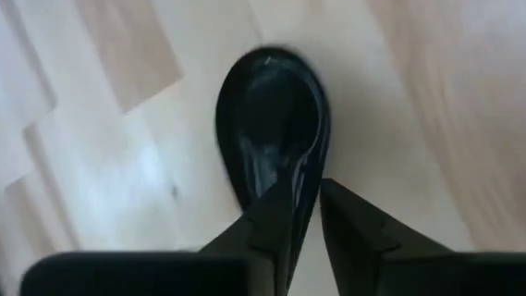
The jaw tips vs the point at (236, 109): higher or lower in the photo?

Lower.

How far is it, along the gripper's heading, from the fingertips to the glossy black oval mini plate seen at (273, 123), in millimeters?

19 mm.

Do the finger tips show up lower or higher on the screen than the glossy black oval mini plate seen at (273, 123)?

Lower.

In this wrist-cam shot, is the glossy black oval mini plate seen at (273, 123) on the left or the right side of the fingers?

Left.

